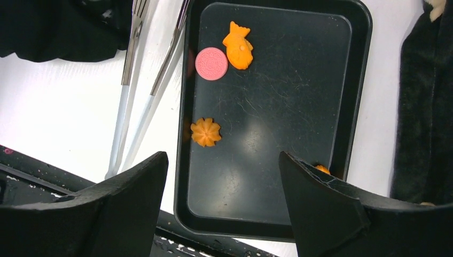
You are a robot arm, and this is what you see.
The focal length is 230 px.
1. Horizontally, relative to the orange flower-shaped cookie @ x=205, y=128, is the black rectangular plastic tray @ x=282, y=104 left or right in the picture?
Right.
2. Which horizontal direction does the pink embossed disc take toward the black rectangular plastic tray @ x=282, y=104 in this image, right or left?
Right.
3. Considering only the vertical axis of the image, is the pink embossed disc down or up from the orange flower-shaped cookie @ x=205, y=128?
Up.
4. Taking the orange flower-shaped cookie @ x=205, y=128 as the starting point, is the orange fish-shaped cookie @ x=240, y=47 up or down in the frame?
Up.
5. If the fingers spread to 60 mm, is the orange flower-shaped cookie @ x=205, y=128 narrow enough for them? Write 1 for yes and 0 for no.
1
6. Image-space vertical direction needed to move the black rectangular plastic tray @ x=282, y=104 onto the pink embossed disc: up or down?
Up.
